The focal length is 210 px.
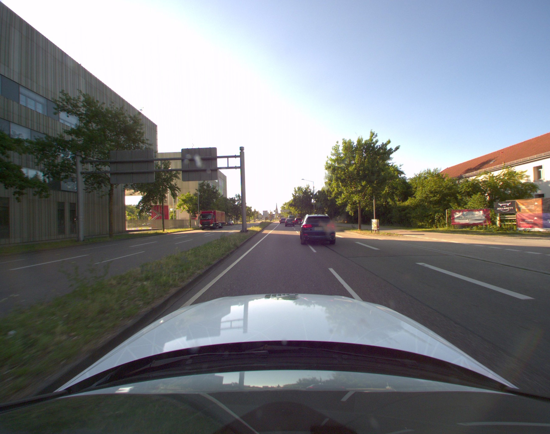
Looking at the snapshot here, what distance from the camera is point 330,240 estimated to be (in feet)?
34.6

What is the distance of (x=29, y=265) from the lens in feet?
27.9

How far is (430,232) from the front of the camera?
17.0 m

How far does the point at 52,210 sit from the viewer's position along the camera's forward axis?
73.3 feet

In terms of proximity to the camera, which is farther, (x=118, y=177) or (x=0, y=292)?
(x=118, y=177)

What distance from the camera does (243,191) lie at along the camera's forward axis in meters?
18.4

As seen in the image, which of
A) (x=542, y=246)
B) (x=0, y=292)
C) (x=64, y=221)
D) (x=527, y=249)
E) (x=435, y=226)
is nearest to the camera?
(x=0, y=292)

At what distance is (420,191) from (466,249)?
58.5 ft

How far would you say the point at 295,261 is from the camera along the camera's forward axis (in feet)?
24.1

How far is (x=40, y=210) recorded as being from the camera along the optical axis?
21.1 meters

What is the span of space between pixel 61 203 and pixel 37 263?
20.3 metres

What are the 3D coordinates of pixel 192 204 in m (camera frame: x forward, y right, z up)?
(42.84, -18.04, 2.28)

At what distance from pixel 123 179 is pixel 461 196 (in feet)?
120

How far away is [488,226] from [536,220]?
2657mm

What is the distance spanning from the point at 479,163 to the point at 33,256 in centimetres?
5867

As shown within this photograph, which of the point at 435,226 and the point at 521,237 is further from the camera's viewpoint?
the point at 435,226

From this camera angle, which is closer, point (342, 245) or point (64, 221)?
point (342, 245)

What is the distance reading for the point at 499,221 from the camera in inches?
693

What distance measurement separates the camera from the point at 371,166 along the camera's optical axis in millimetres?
19137

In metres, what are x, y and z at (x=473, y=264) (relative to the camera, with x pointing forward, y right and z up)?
(6.44, 6.10, -1.52)

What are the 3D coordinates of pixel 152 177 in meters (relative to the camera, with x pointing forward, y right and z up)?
(18.80, -11.59, 3.47)

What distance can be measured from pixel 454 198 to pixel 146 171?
1222 inches

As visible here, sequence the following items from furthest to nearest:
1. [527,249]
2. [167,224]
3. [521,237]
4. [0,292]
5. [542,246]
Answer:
[167,224] → [521,237] → [542,246] → [527,249] → [0,292]
